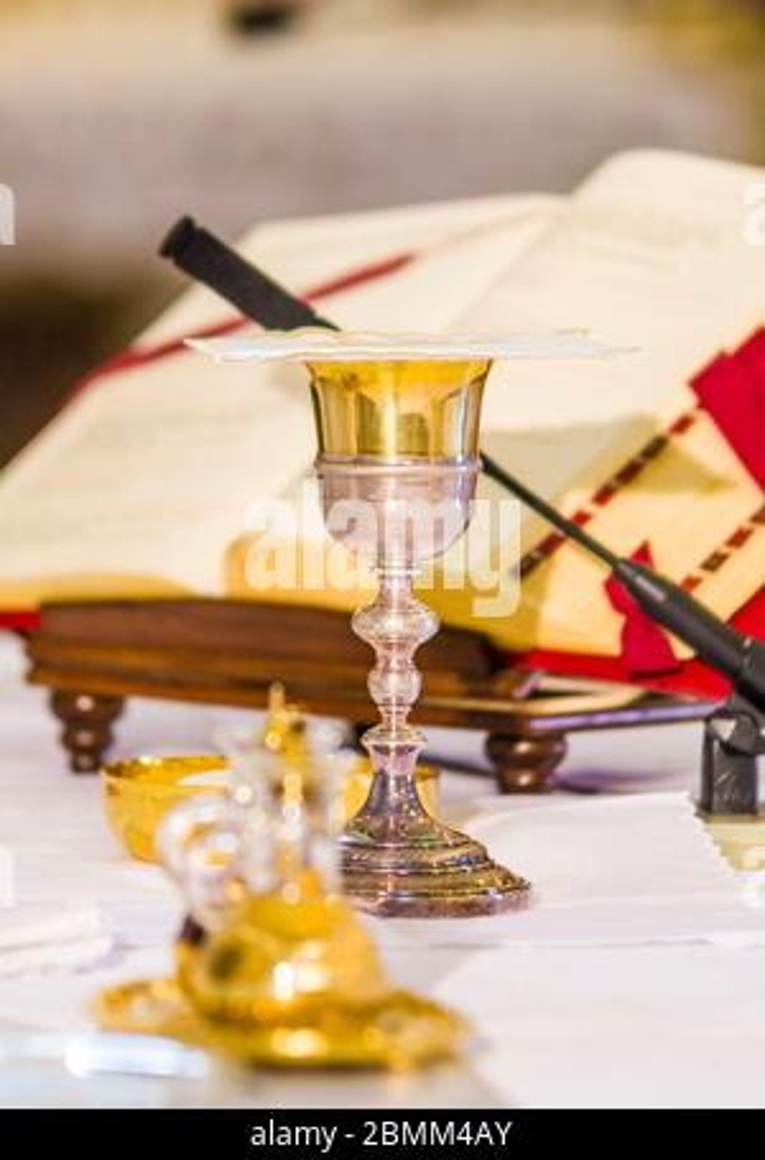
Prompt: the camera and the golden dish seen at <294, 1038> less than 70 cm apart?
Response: no

